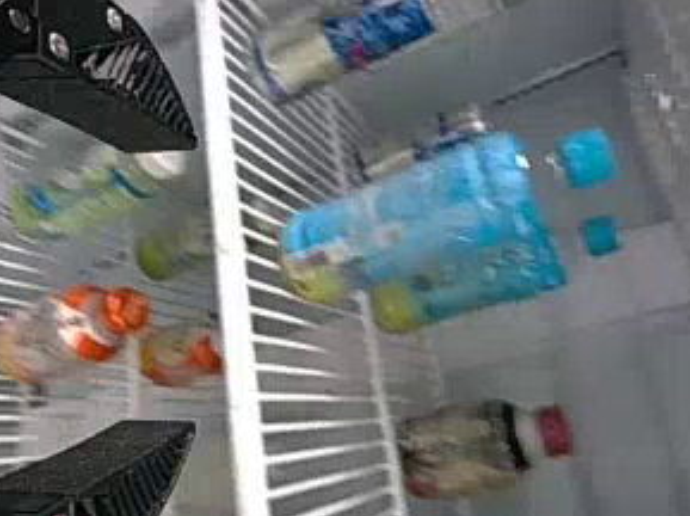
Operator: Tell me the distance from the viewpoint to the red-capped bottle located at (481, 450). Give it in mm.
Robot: I'd say 377 millimeters.
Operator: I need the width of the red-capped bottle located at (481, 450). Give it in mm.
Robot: I'd put it at 61 millimeters.
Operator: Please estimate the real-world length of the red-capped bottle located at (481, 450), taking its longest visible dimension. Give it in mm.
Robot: I'd put the red-capped bottle located at (481, 450) at 128 millimeters.
